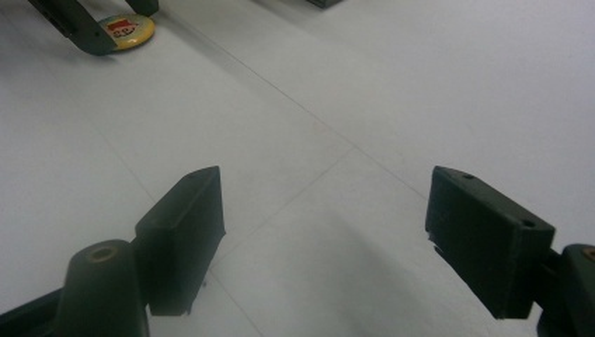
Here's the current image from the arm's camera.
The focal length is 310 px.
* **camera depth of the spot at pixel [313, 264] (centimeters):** 12.5
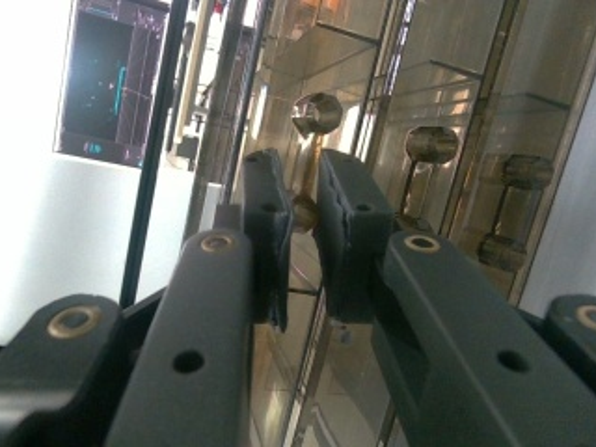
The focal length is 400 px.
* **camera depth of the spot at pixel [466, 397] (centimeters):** 5.4
